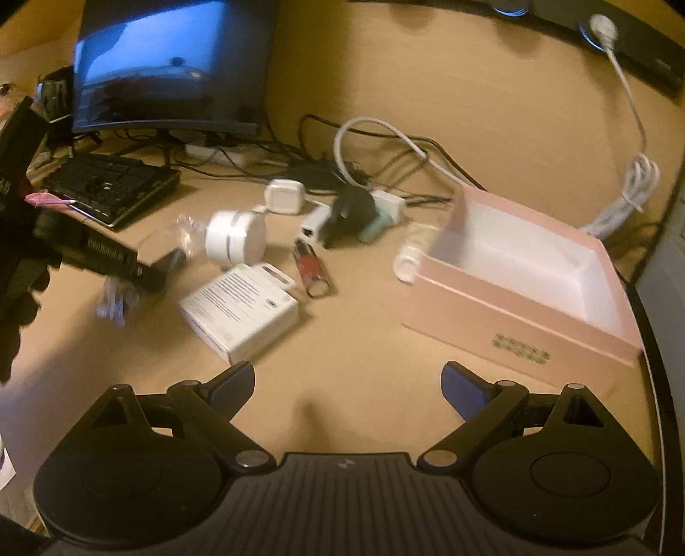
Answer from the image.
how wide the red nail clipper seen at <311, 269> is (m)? About 0.025 m.
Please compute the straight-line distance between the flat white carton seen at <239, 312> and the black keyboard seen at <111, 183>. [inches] About 14.6 in.
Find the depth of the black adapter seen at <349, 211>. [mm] About 329 mm.
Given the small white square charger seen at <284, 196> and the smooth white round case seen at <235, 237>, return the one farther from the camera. The small white square charger.
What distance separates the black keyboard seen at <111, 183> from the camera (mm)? About 376 mm.
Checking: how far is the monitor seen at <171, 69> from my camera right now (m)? About 0.378 m.
